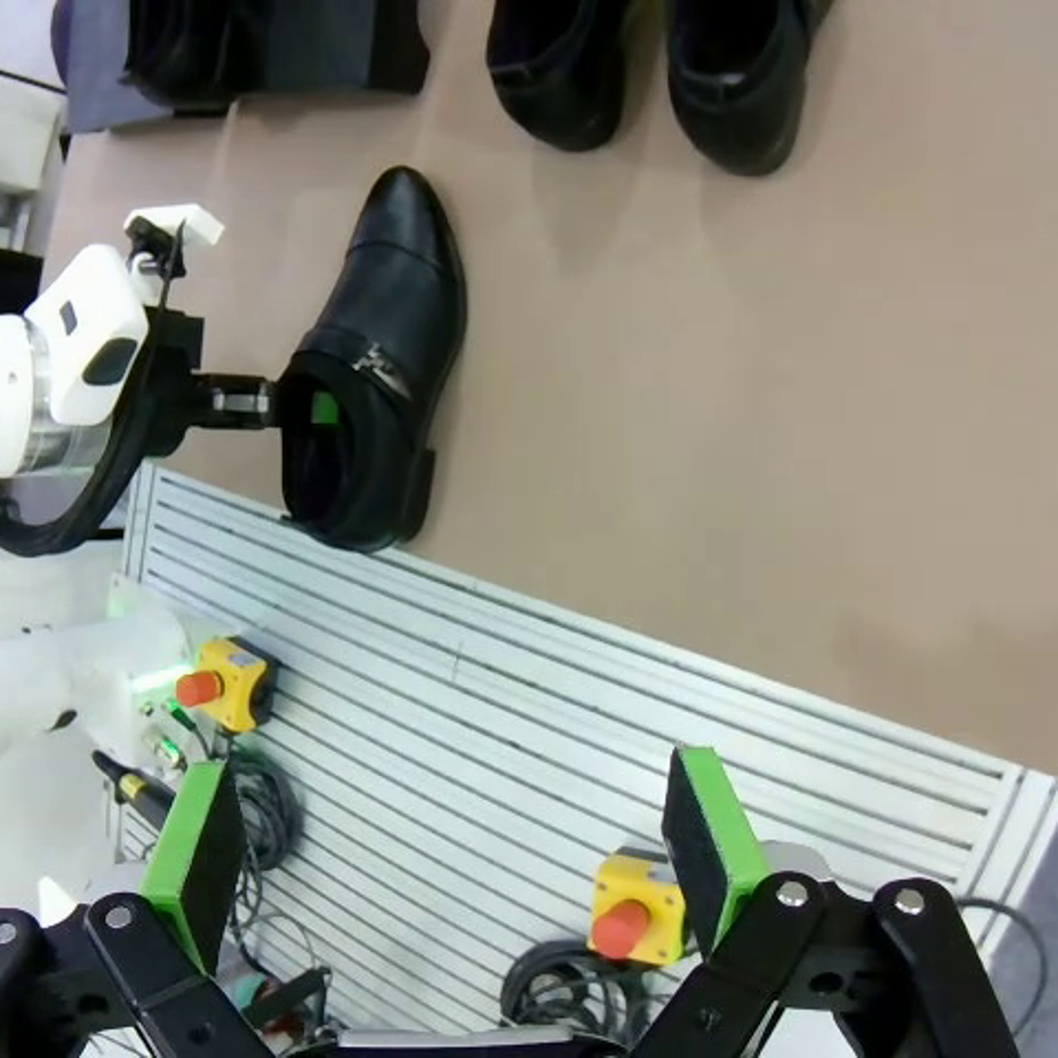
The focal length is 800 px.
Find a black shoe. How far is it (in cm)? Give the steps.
Position in the image: (393, 298)
Edges: (301, 342), (450, 373)
Span in the image = sqrt((450 - 301)^2 + (373 - 342)^2) = 152 px
Physical span: about 10.3 cm
Distance from the camera = focal length * physical span / span in the image = 800 * 10.3 / 152 = 54.2 cm
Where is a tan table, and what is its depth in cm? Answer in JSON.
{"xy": [816, 422], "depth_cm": 42.0}
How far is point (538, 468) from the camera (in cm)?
52.2
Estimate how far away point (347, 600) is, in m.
0.799
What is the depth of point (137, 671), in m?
0.862
